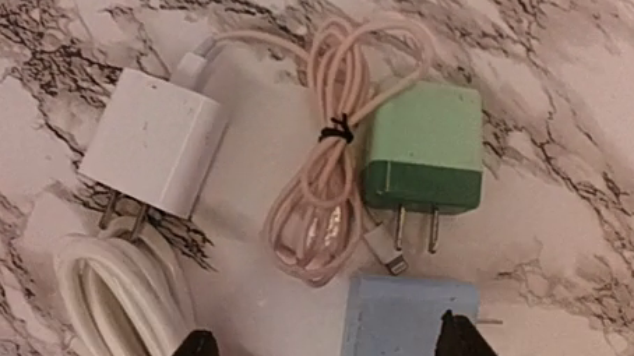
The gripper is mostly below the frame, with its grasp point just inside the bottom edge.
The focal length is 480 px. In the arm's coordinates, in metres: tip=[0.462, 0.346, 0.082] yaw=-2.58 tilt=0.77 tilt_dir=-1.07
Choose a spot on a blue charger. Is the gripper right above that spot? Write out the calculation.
Blue charger: at (394, 313)
Going straight down, the gripper lands at: (305, 312)
Error right in the picture ≈ 0.028 m
Error up in the picture ≈ 0.001 m
Picture right, in the arm's axes = (cos(yaw), sin(yaw)) = (cos(-2.58), sin(-2.58)) = (-0.846, -0.533)
Picture up, in the arm's axes = (-sin(yaw), cos(yaw)) = (0.533, -0.846)
Move = error right × picture right + error up × picture up = 0.028 × (-0.846, -0.533) + 0.001 × (0.533, -0.846) = (-0.023, -0.016) m
New position = tip + move = (0.462, 0.346) + (-0.023, -0.016) = (0.439, 0.330) m
Distance to move = √((-0.023)² + (-0.016)²) = 0.028 m
Lined up (within 0.02 m)? 0.028 ≥ 0.02, so no
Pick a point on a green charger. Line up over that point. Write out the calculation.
Green charger: at (425, 136)
Going straight down, the gripper lands at: (305, 312)
Error right in the picture ≈ 0.042 m
Error up in the picture ≈ 0.061 m
Picture right, in the arm's axes = (cos(yaw), sin(yaw)) = (cos(-2.58), sin(-2.58)) = (-0.846, -0.533)
Picture up, in the arm's axes = (-sin(yaw), cos(yaw)) = (0.533, -0.846)
Move = error right × picture right + error up × picture up = 0.042 × (-0.846, -0.533) + 0.061 × (0.533, -0.846) = (-0.003, -0.074) m
New position = tip + move = (0.462, 0.346) + (-0.003, -0.074) = (0.459, 0.272) m
Distance to move = √((-0.003)² + (-0.074)²) = 0.074 m
Lined up before moving (within 0.02 m)? 0.074 ≥ 0.02, so no
